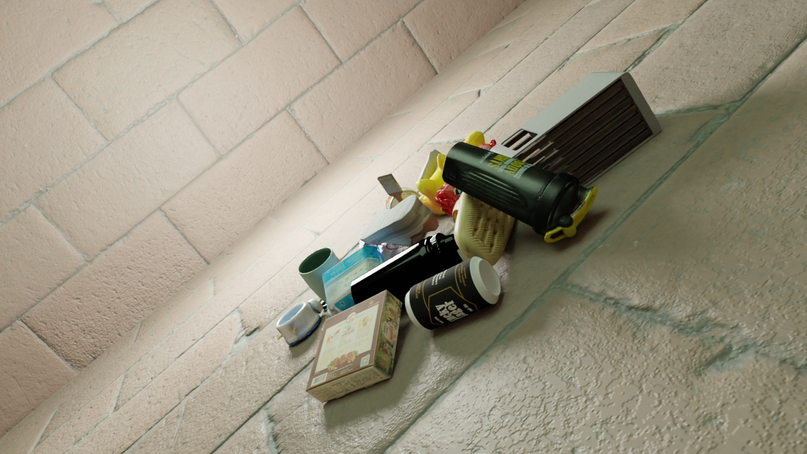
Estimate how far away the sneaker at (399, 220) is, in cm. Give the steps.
Opposite edges: (365, 243), (424, 205)
True size across the view ≈ 14.4 cm
Size in pixels = √((424 − 365)² + (243 − 205)²) = 70 px
Focal length ≈ 580 px
Distance = focal length × true size ÷ size in pixels = 580 × 14.4 ÷ 70 = 119.3 cm
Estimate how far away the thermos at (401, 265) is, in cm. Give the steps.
Opposite edges: (354, 303), (456, 244)
True size across the view ≈ 19.8 cm
Size in pixels = √((456 − 354)² + (303 − 244)²) = 118 px
Distance = focal length × true size ÷ size in pixels = 580 × 19.8 ÷ 118 = 97.3 cm
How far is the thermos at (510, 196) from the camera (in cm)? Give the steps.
Opposite edges: (448, 151), (582, 220)
True size across the view ≈ 22.4 cm
Size in pixels = √((582 − 448)² + (220 − 151)²) = 151 px
Distance = focal length × true size ÷ size in pixels = 580 × 22.4 ÷ 151 = 86.0 cm
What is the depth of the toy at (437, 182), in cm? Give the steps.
Opposite edges: (477, 130), (436, 214)
True size across the view ≈ 20.2 cm
Size in pixels = √((477 − 436)² + (214 − 130)²) = 93 px
Distance = focal length × true size ÷ size in pixels = 580 × 20.2 ÷ 93 = 126.0 cm
